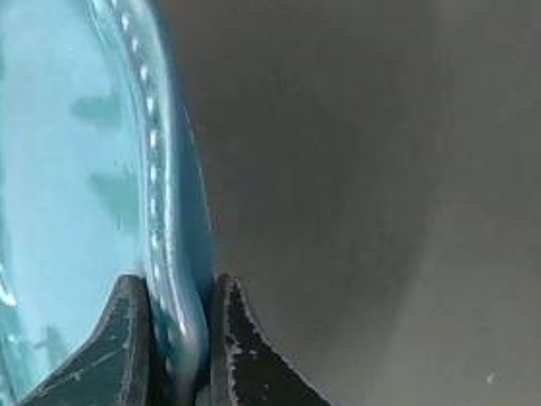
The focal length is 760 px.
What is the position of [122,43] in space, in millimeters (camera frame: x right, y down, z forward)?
(-24, -26, 122)

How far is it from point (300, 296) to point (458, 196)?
0.063 metres

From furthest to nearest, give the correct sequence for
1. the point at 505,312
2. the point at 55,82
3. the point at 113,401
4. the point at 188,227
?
the point at 55,82 → the point at 505,312 → the point at 188,227 → the point at 113,401

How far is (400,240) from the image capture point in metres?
0.182

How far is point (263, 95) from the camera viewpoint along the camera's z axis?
0.210 meters

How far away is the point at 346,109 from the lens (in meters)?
0.188

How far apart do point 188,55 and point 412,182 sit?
9.1cm

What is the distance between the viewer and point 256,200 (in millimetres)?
220

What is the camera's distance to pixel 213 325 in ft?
0.375

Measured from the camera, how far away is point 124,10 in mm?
119

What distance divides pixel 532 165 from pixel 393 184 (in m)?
0.036

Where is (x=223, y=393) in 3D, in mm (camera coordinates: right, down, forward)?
(-6, 22, 90)

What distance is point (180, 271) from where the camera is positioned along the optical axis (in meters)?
0.115

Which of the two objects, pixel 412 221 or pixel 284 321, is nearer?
pixel 412 221

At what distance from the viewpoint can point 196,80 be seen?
0.761ft

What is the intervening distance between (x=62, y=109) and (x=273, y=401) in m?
0.121

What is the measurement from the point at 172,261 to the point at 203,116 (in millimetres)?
123

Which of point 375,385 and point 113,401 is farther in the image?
point 375,385

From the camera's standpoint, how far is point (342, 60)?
185mm

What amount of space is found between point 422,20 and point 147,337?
0.096 m

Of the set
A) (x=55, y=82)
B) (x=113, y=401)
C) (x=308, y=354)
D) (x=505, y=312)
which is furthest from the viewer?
(x=308, y=354)

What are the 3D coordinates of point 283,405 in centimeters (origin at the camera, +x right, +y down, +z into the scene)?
(0.1, 2.3, 8.6)
